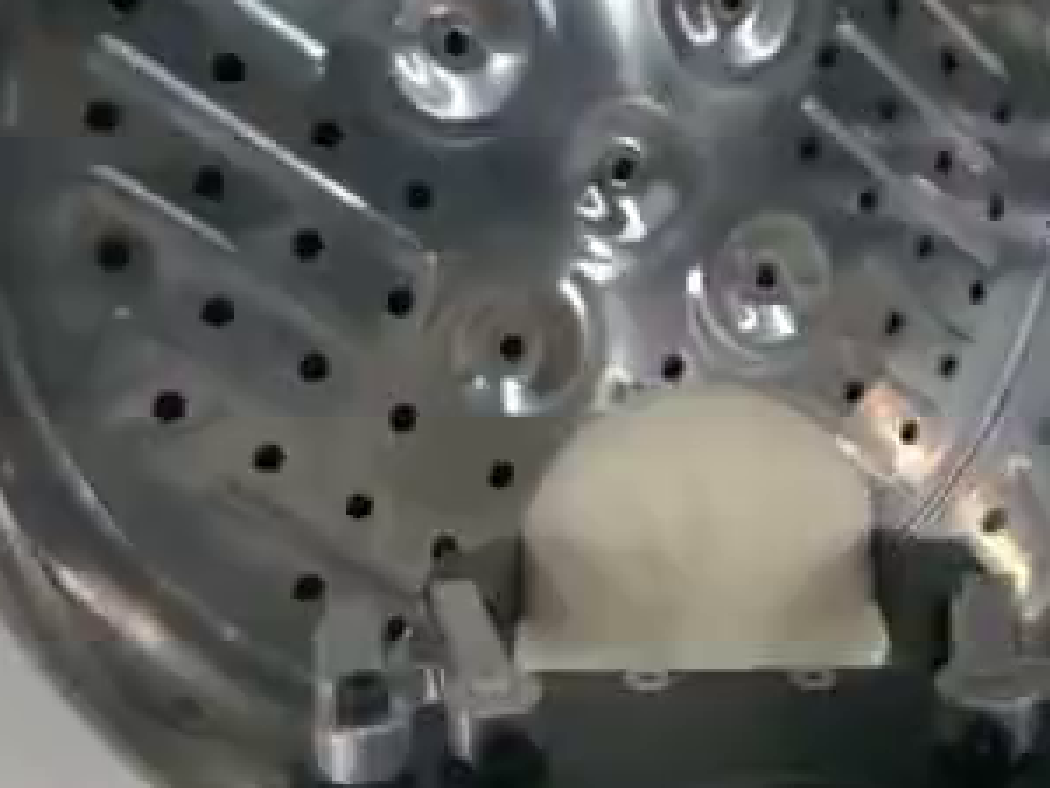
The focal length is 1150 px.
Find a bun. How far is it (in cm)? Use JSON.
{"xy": [701, 555], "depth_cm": 19.4}
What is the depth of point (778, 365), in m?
0.311
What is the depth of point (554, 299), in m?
0.282
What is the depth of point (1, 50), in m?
0.217
